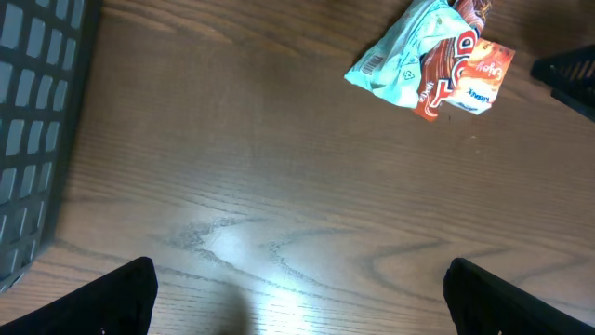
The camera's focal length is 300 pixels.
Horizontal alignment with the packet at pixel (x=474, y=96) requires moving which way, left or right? Right
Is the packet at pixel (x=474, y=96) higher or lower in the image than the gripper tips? Higher
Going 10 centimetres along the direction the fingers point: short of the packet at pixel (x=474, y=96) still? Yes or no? Yes
